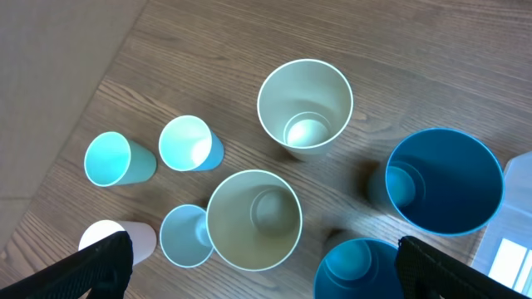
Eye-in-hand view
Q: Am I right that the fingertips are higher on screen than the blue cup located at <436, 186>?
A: no
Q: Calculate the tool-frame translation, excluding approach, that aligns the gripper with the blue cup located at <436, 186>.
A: right by 193 mm and down by 99 mm
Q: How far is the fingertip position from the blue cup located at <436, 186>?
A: 285 mm
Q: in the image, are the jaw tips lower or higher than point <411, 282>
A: higher
